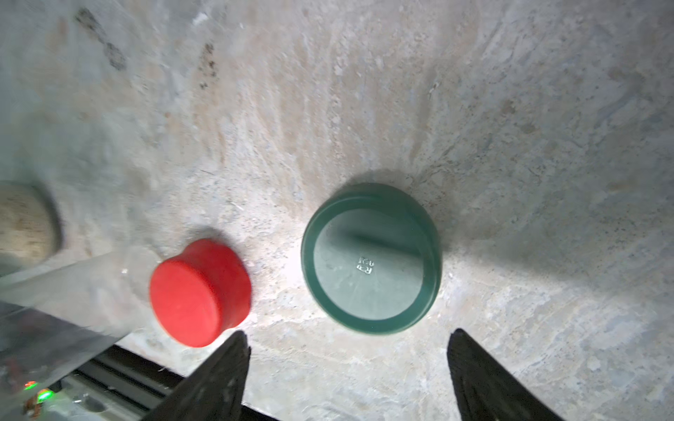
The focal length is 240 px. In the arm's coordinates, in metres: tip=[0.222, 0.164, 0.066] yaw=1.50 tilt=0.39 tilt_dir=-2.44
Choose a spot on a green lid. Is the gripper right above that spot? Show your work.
Green lid: pixel (370, 243)
Where the gripper would land: (363, 294)
Offset right in the image: about 0.004 m
Offset up in the image: about 0.028 m
Image right, in the arm's axes = (cos(yaw), sin(yaw)) = (cos(1.50), sin(1.50)) = (0.071, 0.997)
Image up, in the arm's axes = (-sin(yaw), cos(yaw)) = (-0.997, 0.071)
Move = offset right * image right + offset up * image up = 0.004 * (0.071, 0.997) + 0.028 * (-0.997, 0.071) = (-0.028, 0.006) m
Target = tip + move = (0.222, 0.164) + (-0.028, 0.006) = (0.194, 0.170) m
Length of the move = sqrt((-0.028)^2 + 0.006^2) = 0.029 m
Lined up (within 0.02 m)? 0.029 >= 0.02, so no
